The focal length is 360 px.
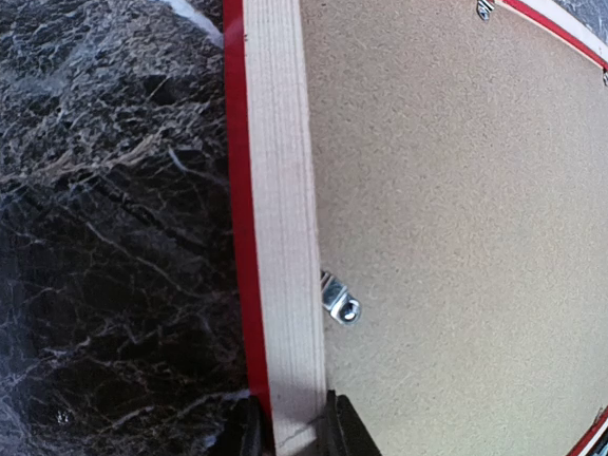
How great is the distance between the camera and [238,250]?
3.56 inches

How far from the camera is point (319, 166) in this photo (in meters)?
0.095

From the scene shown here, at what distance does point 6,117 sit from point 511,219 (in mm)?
172

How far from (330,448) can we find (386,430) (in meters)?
0.054

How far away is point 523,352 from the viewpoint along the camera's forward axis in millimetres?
141

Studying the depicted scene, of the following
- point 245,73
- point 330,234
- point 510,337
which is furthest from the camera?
point 510,337

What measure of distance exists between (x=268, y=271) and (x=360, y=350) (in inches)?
1.71

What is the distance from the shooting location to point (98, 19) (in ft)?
0.246

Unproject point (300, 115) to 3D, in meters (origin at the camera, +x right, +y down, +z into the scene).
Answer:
(-0.001, -0.026, 0.080)

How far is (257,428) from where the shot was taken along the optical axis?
7.4 centimetres

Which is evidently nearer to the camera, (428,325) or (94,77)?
(94,77)

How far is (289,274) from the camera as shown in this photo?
0.081m

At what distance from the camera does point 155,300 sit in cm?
8.7

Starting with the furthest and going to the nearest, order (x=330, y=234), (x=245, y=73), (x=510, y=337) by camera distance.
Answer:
1. (x=510, y=337)
2. (x=330, y=234)
3. (x=245, y=73)

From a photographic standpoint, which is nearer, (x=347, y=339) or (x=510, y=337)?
(x=347, y=339)

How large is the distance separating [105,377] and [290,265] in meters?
0.059

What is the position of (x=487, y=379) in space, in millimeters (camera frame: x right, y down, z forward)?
(77, 64, 130)

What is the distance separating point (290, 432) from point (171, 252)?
0.056 metres

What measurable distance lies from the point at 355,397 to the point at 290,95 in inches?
3.48

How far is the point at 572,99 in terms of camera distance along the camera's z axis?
6.12 inches

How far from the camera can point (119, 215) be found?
0.082 m

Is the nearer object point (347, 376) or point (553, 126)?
point (347, 376)

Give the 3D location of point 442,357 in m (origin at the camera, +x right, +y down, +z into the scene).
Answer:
(0.050, 0.046, 0.117)
